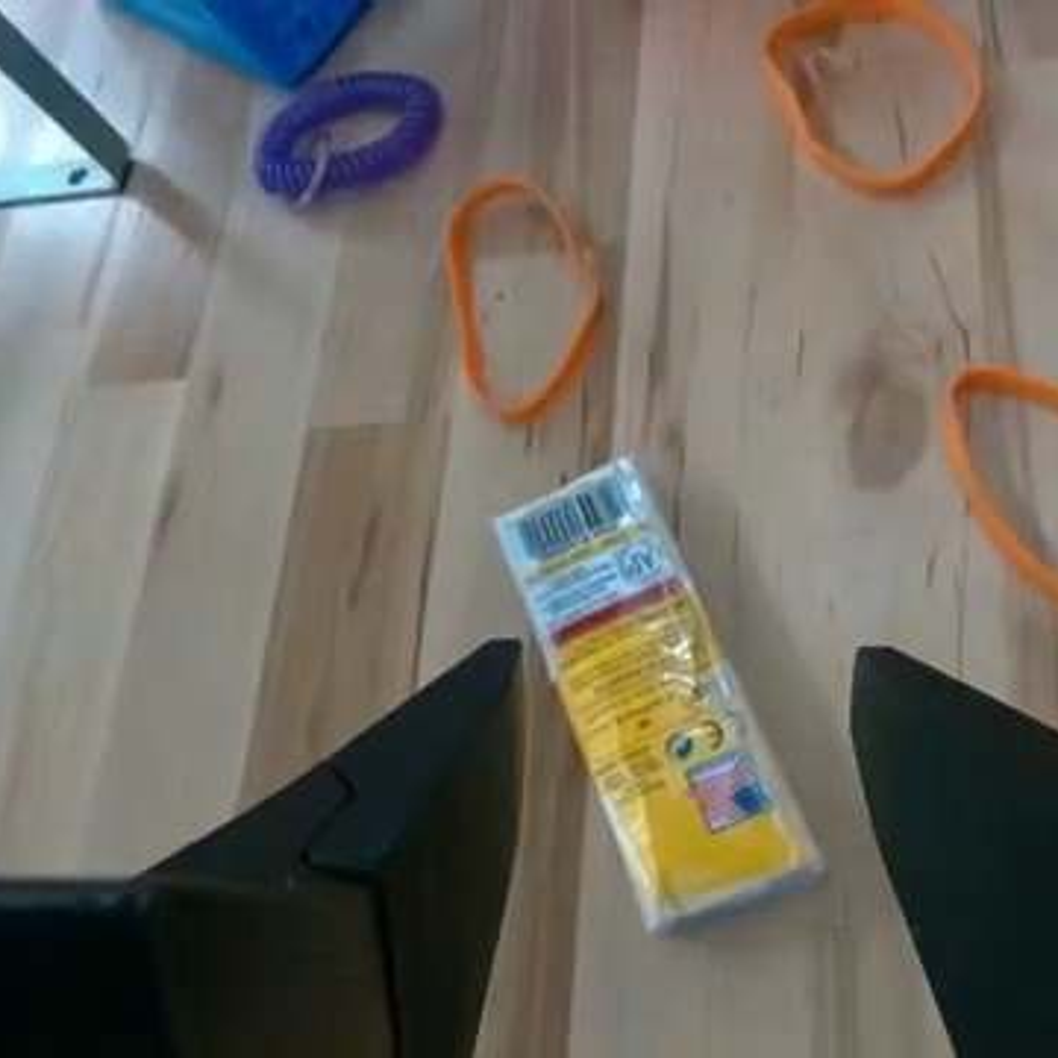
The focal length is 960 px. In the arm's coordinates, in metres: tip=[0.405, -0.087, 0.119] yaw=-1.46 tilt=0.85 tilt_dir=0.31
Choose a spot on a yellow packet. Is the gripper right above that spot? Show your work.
Yellow packet: at (689, 780)
Where the gripper would land: (749, 838)
Error right in the picture ≈ -0.012 m
Error up in the picture ≈ 0.011 m
Picture right, in the arm's axes = (cos(yaw), sin(yaw)) = (cos(-1.46), sin(-1.46)) = (0.111, -0.994)
Picture up, in the arm's axes = (-sin(yaw), cos(yaw)) = (0.994, 0.111)
Move = error right · picture right + error up · picture up = -0.012 · (0.111, -0.994) + 0.011 · (0.994, 0.111) = (0.010, 0.013) m
Target = tip + move = (0.405, -0.087) + (0.010, 0.013) = (0.415, -0.074) m
Length of the move = √(0.010² + 0.013²) = 0.016 m
Lined up (within 0.02 m)? 0.016 < 0.02, so yes
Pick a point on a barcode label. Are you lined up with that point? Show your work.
Barcode label: at (556, 527)
Where the gripper would land: (749, 838)
Error right in the picture ≈ -0.039 m
Error up in the picture ≈ 0.069 m
Picture right, in the arm's axes = (cos(yaw), sin(yaw)) = (cos(-1.46), sin(-1.46)) = (0.111, -0.994)
Picture up, in the arm's axes = (-sin(yaw), cos(yaw)) = (0.994, 0.111)
Move = error right · picture right + error up · picture up = -0.039 · (0.111, -0.994) + 0.069 · (0.994, 0.111) = (0.064, 0.046) m
Target = tip + move = (0.405, -0.087) + (0.064, 0.046) = (0.469, -0.041) m
Length of the move = √(0.064² + 0.046²) = 0.079 m
Lined up (within 0.02 m)? 0.079 ≥ 0.02, so no
